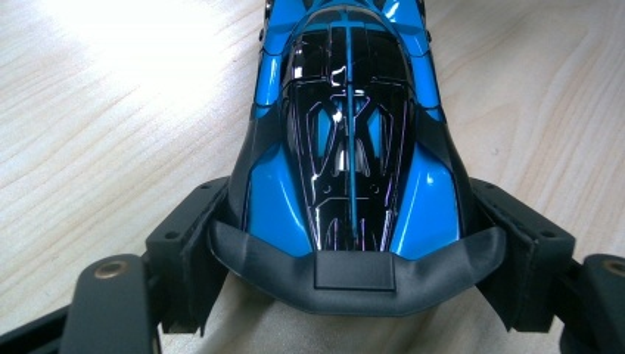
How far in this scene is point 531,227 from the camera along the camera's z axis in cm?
6.4

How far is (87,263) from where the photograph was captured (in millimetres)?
104

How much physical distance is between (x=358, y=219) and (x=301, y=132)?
0.087 ft

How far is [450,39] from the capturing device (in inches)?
6.22

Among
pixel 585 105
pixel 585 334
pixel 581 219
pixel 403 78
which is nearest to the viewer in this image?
pixel 585 334

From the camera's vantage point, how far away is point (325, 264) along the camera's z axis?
0.203ft

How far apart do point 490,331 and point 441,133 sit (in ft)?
0.196

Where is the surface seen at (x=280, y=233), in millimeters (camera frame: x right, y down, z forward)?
(-7, 13, 70)

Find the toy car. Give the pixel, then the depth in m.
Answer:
[351, 139], 0.078 m

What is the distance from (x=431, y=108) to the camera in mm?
88

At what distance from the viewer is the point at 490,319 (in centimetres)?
9.4

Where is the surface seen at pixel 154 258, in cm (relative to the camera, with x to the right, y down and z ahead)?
(-3.2, 1.7, 6.4)

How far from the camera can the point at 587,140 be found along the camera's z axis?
0.126m

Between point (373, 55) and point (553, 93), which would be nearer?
point (373, 55)

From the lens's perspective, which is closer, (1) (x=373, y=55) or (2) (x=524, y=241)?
(2) (x=524, y=241)

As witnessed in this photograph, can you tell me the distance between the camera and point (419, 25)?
0.110 metres

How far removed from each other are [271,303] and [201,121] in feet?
0.260

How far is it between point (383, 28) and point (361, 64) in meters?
0.020
